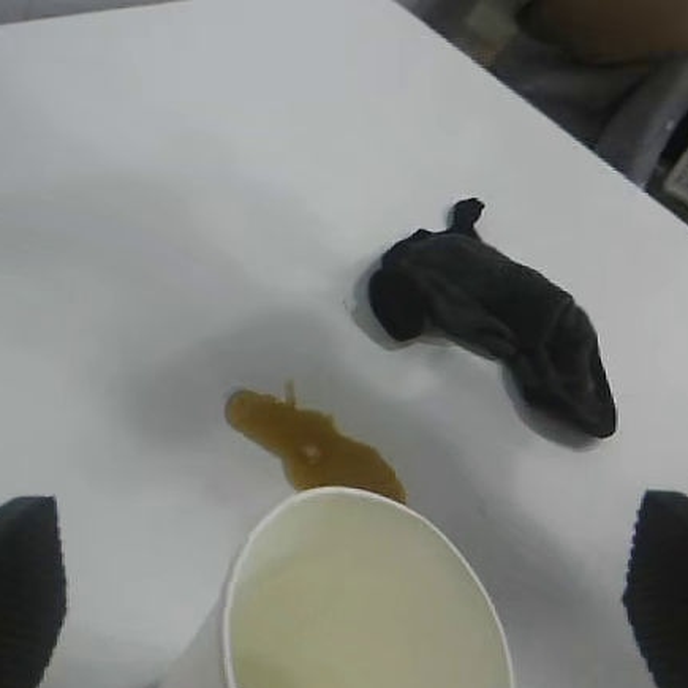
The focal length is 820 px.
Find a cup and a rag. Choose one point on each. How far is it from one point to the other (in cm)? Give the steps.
Cup: at (369, 635), depth ~ 23.6 cm
Rag: at (503, 325), depth ~ 39.9 cm
Gap across the image ~ 11.8 cm
Depth gap = 39.9 - 23.6 = 16.3 cm
Straight-line distance = sqrt(gap across the image**2 + depth gap**2) = sqrt(11.8**2 + 16.3**2) = 20.1 cm
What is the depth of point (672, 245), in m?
0.647
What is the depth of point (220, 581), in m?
0.260
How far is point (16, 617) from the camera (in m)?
0.107
